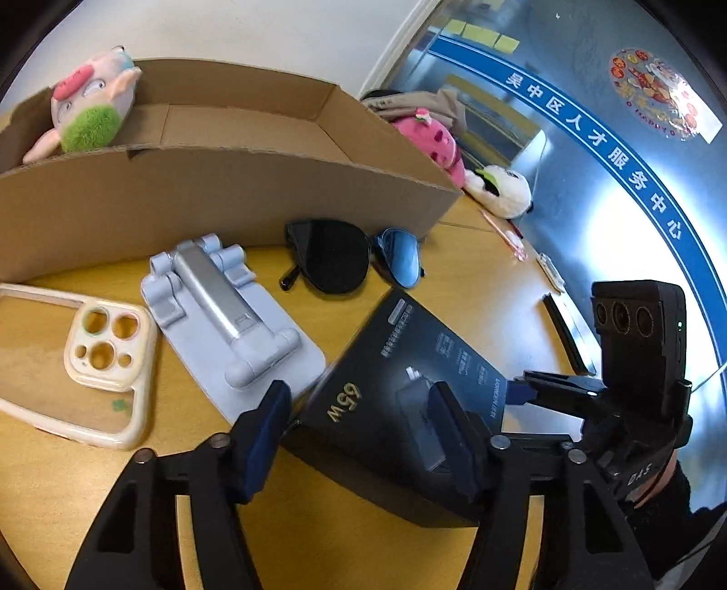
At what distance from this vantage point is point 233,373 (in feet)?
0.365

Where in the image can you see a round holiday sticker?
(644,86)

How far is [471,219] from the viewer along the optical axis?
1.555 feet

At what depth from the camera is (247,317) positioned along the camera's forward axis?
0.128 meters

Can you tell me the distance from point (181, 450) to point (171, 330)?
0.058m

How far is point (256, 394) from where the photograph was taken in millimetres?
117

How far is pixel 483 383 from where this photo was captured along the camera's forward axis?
142mm

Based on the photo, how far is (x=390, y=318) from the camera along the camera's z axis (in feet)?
0.452

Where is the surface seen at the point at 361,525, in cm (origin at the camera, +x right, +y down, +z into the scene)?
(0.1, 10.8, 11.2)

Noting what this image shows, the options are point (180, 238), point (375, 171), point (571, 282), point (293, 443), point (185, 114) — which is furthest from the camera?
point (571, 282)

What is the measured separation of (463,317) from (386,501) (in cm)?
19.3

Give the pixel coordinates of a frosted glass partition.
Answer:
[590, 191]

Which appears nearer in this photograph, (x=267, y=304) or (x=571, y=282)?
(x=267, y=304)

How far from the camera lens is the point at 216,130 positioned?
252mm

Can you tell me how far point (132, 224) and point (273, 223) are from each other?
9.1cm

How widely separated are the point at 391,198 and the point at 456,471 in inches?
7.37

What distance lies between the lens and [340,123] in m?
0.367

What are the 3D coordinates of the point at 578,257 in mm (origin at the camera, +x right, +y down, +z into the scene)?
(600, -151, 584)

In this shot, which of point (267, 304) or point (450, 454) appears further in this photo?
point (267, 304)
